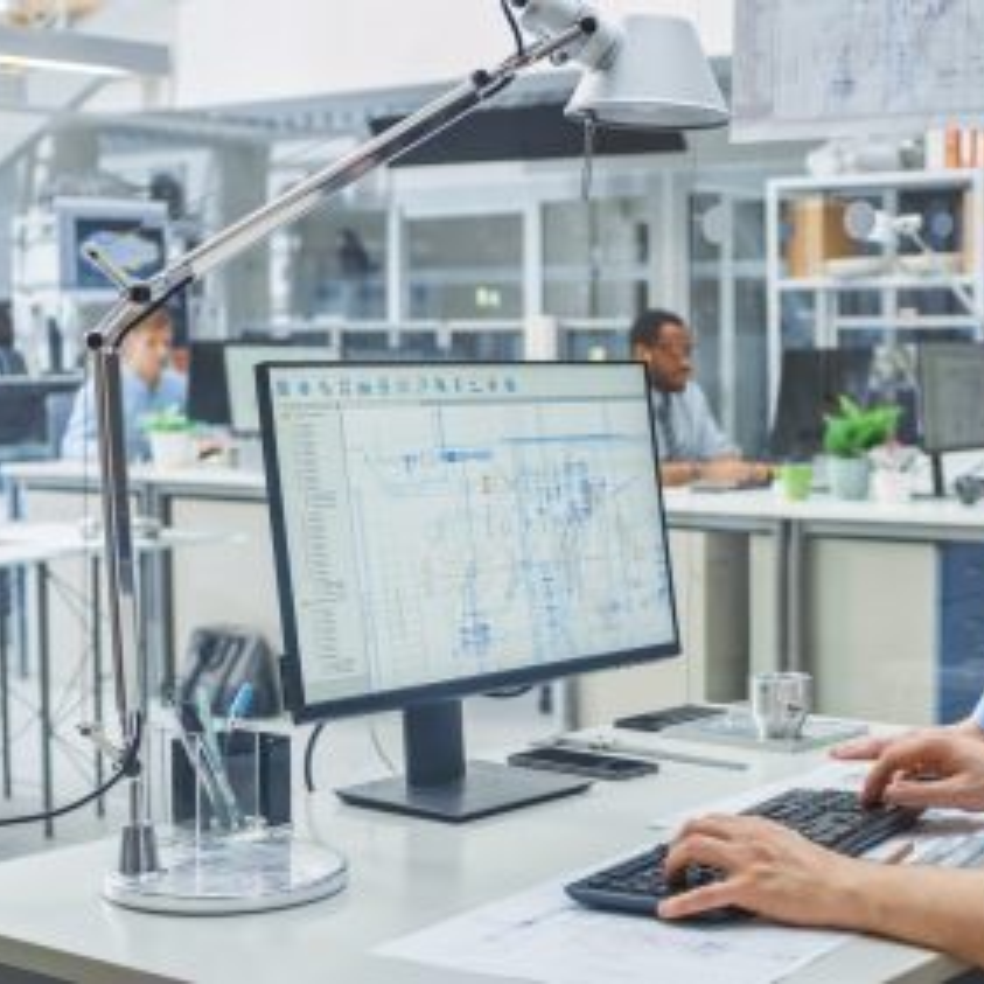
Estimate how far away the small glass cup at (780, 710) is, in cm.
216.6
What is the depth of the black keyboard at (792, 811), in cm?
164.6
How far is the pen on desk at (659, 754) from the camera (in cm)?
211.1
